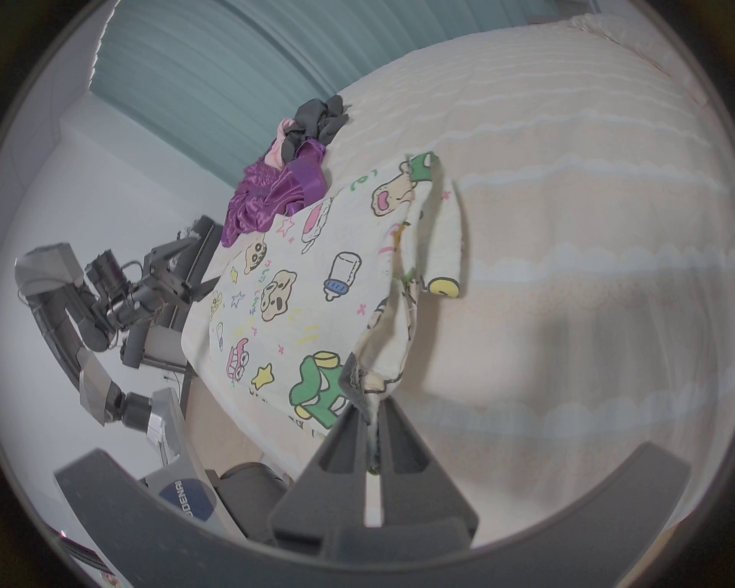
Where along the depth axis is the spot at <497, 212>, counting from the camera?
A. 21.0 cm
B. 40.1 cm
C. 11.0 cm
C.
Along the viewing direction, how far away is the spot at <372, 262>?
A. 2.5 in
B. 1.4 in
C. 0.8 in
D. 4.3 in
D.
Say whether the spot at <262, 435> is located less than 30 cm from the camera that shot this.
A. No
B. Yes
B.
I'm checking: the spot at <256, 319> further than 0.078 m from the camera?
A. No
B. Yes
B.
